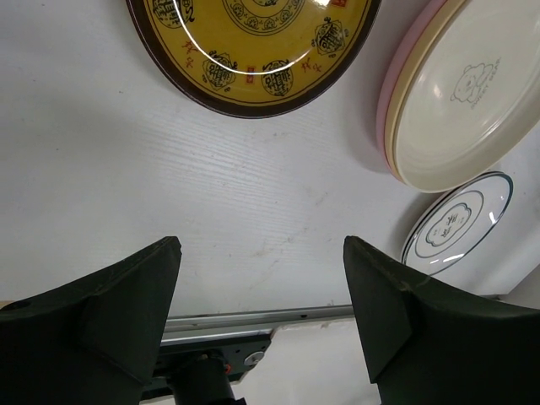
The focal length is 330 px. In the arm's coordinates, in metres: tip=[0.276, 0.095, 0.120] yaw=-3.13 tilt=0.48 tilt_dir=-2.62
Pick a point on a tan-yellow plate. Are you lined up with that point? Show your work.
Tan-yellow plate: pixel (248, 58)
Going straight down, the gripper lands at: (198, 142)
Offset right in the image ≈ 0.038 m
Offset up in the image ≈ 0.053 m
Image right, in the arm's axes = (cos(yaw), sin(yaw)) = (cos(-3.13), sin(-3.13)) = (-1.000, -0.012)
Image up, in the arm's axes = (-sin(yaw), cos(yaw)) = (0.012, -1.000)
Move = offset right × image right + offset up × image up = 0.038 × (-1.000, -0.012) + 0.053 × (0.012, -1.000) = (-0.037, -0.053) m
New position = tip + move = (0.276, 0.095) + (-0.037, -0.053) = (0.239, 0.042) m
Length of the move = √((-0.037)² + (-0.053)²) = 0.065 m
Lined up (within 0.02 m)? 0.065 ≥ 0.02, so no
